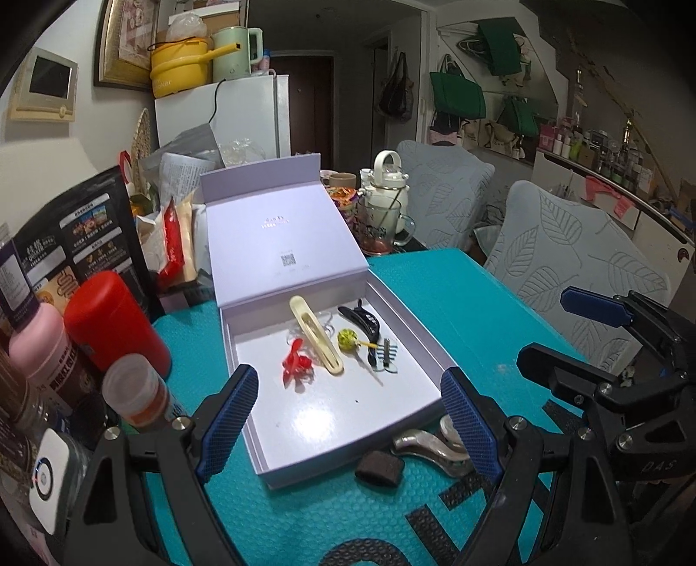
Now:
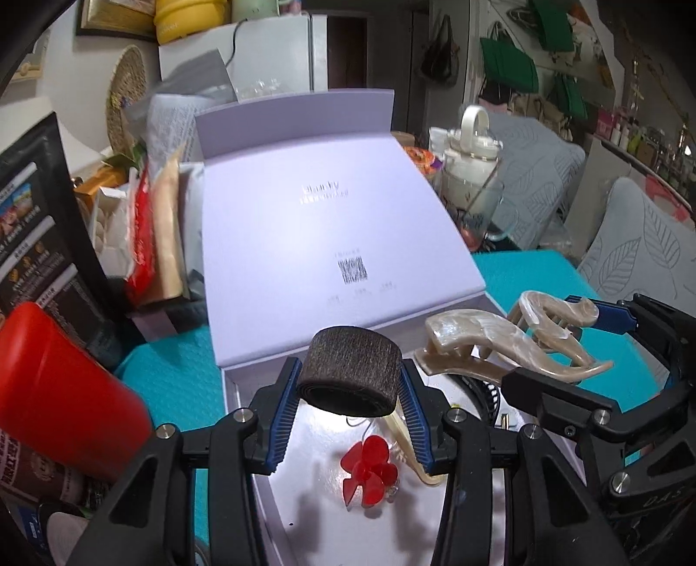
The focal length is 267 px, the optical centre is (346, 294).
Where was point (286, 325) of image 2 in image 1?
[254, 286]
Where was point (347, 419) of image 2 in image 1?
[288, 342]
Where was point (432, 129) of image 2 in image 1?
[362, 170]
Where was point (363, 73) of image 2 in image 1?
[330, 112]
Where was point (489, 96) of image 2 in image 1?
[440, 127]
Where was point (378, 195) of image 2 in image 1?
[306, 221]
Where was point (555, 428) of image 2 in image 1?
on the gripper
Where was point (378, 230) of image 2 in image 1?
[304, 239]
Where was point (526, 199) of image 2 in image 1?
[449, 215]
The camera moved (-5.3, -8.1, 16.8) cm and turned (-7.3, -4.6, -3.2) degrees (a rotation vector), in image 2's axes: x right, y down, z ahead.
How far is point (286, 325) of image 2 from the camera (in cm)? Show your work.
Same point in image 1: (254, 286)
Lens distortion: small
Corrected for the turn = (254, 286) rotated by (7.3, 4.6, 3.2) degrees = (278, 248)
Disparity in y = 248 - 325 = -77 px
Pixels from centre = 248 - 294 = -46 px
Depth = (focal length × move down - pixels from centre × move ahead) / disparity = (267 × (-8.1) - (-46) × 16.8) / (-77) = (-2162.7 - (-772.8)) / (-77) = -1389.9 / (-77) = 18.1 cm
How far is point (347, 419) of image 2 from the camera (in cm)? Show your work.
Same point in image 1: (288, 342)
Lens distortion: too large to triangulate
Depth ≈ 19.1 cm
